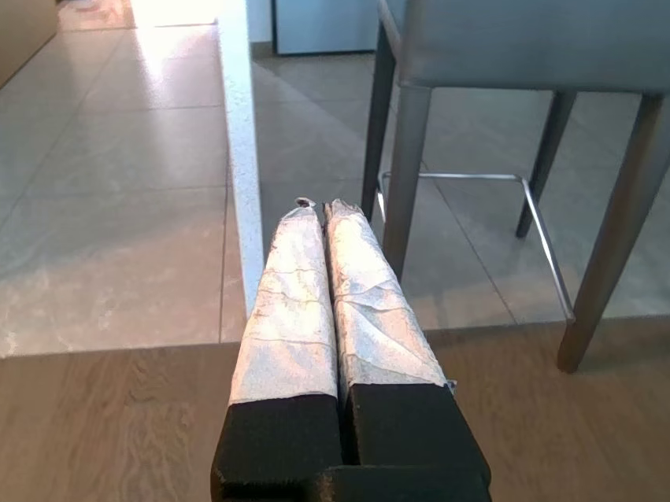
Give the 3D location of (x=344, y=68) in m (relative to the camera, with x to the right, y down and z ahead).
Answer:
(0.040, -0.820, 2.303)

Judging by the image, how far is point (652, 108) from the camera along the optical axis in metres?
0.722

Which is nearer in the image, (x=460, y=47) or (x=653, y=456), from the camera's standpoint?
(x=460, y=47)

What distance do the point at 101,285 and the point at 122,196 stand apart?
382 millimetres

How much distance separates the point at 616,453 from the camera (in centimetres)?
88.4

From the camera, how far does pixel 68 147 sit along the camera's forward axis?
1.638 m

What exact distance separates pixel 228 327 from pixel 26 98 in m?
1.590

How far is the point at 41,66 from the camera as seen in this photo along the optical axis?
2.245 meters

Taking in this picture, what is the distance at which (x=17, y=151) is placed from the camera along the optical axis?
1.607 m

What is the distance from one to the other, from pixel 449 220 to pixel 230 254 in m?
0.584

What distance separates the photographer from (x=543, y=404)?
3.105ft

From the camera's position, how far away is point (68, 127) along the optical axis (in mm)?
1756

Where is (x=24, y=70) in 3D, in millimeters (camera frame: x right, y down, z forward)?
(-1444, -844, 2205)

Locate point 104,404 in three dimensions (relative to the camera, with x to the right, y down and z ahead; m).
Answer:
(-0.419, 0.279, 0.882)

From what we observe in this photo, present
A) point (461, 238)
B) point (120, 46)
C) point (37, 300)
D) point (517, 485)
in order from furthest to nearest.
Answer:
point (120, 46) → point (461, 238) → point (37, 300) → point (517, 485)

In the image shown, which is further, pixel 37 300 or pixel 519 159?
pixel 519 159

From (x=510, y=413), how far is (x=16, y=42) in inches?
99.12

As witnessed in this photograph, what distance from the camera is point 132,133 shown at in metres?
1.726

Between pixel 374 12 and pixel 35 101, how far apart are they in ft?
5.017

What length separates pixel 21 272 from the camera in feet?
3.737

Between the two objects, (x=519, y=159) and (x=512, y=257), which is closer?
(x=512, y=257)

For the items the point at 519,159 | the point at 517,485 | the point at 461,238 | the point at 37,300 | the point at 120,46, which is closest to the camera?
the point at 517,485

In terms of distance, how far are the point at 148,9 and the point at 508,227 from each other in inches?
105.53
